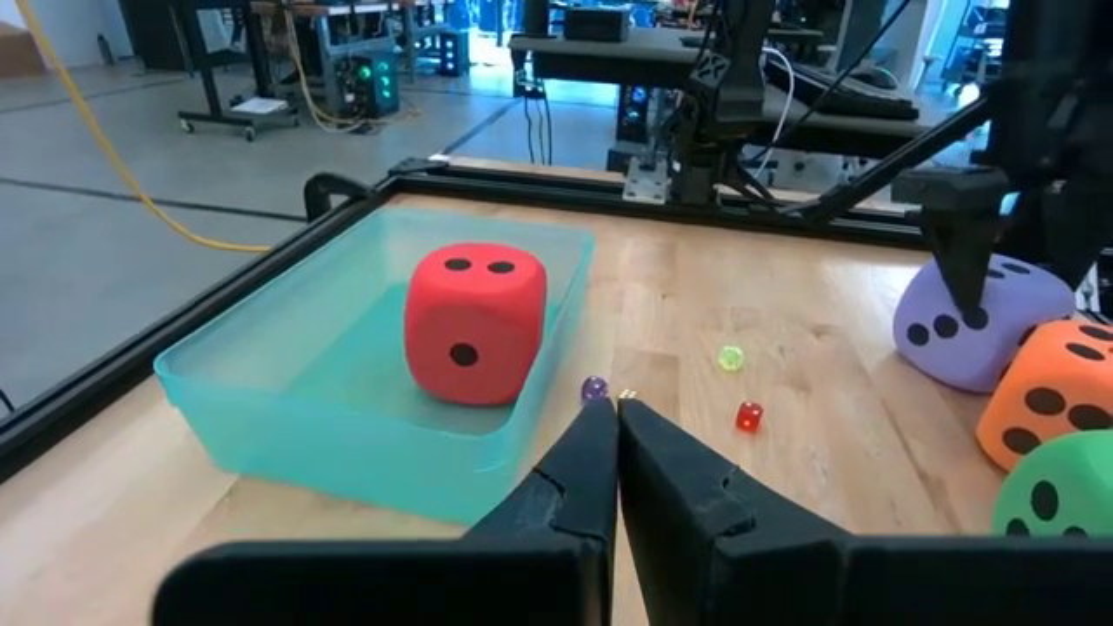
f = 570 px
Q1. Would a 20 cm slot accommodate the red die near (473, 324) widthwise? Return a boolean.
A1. True

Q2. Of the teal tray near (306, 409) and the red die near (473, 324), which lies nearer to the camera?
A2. teal tray

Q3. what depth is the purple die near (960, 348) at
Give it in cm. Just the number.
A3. 38.8

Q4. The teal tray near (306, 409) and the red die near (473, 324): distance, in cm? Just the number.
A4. 9.6

